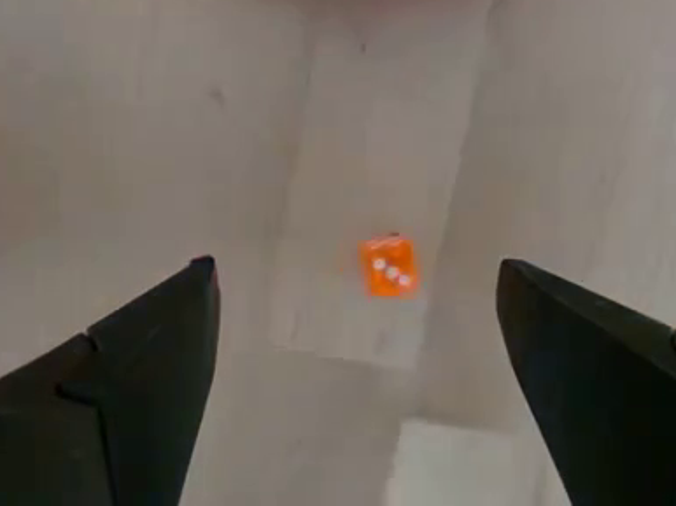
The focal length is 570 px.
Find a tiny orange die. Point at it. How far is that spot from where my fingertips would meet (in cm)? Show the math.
Where the fingertips would meet: at (366, 283), depth ≈ 10.9 cm
Tiny orange die: at (387, 265), depth ≈ 16.6 cm
Ahead = object depth - fingertip depth = 16.6 - 10.9 = 5.7 cm
Right of the fingertips ≈ 1.2 cm
Down from the fingertips ≈ 0.4 cm
Total distance = √(ahead² + right² + down²) = √(5.7² + 1.2² + 0.4²) = 5.8 cm
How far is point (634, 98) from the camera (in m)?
0.161
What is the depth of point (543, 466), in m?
0.176
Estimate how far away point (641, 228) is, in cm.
16.6
